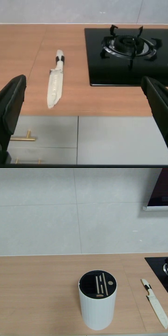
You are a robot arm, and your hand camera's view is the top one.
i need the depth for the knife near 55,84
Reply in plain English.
The distance from the camera to the knife near 55,84 is 0.435 m.
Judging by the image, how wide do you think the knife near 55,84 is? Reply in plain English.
The knife near 55,84 measures 0.040 m across.
